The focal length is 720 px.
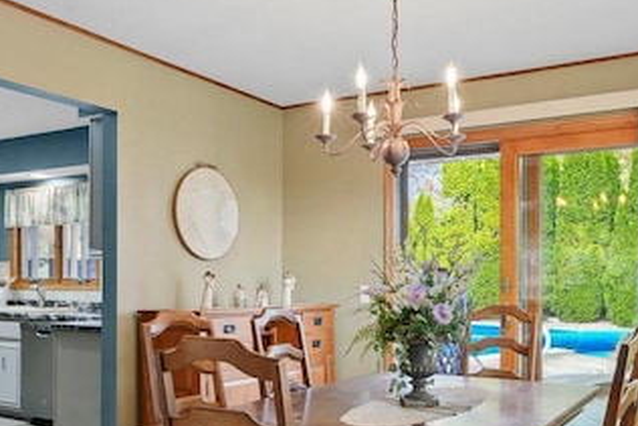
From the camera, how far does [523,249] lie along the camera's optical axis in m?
4.53

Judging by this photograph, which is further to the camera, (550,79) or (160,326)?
(550,79)

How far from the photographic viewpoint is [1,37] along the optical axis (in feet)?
11.6

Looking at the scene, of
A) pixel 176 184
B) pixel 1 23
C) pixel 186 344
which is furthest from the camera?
pixel 176 184

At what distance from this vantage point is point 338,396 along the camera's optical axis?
2695 mm

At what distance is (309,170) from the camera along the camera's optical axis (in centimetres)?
538

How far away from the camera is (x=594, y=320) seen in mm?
4307

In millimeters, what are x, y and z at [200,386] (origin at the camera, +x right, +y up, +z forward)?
(-632, -935, 3782)

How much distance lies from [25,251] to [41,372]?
1964mm

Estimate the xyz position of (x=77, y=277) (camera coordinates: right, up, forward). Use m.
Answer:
(-2.36, -0.65, 7.06)

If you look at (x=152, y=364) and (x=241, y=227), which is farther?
(x=241, y=227)

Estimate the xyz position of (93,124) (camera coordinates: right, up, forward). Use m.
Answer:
(-1.29, 0.50, 4.23)

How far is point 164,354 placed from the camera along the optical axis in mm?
1710

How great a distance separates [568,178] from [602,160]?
0.73ft

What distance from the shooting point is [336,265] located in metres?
5.19

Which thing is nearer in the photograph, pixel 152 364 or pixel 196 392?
pixel 152 364

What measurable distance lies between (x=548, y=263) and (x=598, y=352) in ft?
2.06

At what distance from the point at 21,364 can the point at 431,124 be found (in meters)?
3.90

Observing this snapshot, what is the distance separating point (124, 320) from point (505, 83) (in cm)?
277

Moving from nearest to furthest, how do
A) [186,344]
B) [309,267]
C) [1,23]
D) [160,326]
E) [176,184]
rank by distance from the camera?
[186,344] → [160,326] → [1,23] → [176,184] → [309,267]

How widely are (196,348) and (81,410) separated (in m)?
2.96

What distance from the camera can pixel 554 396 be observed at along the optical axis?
8.92ft

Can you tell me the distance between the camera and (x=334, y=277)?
205 inches
